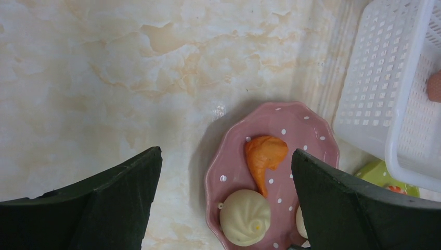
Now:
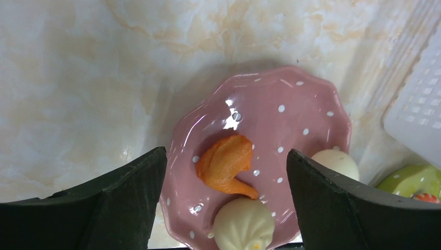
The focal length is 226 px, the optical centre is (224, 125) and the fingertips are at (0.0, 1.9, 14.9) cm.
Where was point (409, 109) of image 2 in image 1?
[354, 114]
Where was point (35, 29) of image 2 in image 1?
[41, 96]
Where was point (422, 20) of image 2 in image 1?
[339, 47]
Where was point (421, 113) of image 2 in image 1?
[363, 116]
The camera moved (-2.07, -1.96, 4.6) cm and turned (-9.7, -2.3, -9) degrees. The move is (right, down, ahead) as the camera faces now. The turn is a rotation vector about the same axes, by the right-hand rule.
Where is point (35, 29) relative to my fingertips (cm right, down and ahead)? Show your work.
In image 1: (41, 96)
Lens distortion: small
Corrected for the turn = (41, 96) rotated by (9.7, 2.3, 9) degrees = (57, 29)
Shift in x = 57 - 35 = 22 px
Pixels from centre = 57 - 224 = -167 px
Depth = (focal length * move right - pixels from centre * move ahead) / shift = (226 * (-2.07) - (-167) * 4.6) / 22 = (-467.82 - (-768.2)) / 22 = 300.38 / 22 = 13.7 cm
Right of the camera ≈ -11.7 cm
Down from the camera ≈ -5.8 cm
Offset = (right, down, depth) - fingertips = (-11.7, -5.8, 13.7) - (0.0, 1.9, 14.9) = (-11.7, -7.7, -1.2) cm
Between the fingers? no
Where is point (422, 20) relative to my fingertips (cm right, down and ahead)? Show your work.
In image 1: (339, 47)
Lens distortion: small
Corrected for the turn = (339, 47) rotated by (9.7, 2.3, 9) degrees = (375, 21)
Shift in x = 375 - 422 = -47 px
Pixels from centre = 375 - 224 = 151 px
Depth = (focal length * move right - pixels from centre * move ahead) / shift = (226 * (-2.07) - 151 * 4.6) / (-47) = (-467.82 - 694.6) / (-47) = -1162.42 / (-47) = 24.7 cm
Right of the camera ≈ 22.0 cm
Down from the camera ≈ -11.6 cm
Offset = (right, down, depth) - fingertips = (22.0, -11.6, 24.7) - (0.0, 1.9, 14.9) = (22.0, -13.5, 9.8) cm
Between the fingers? no
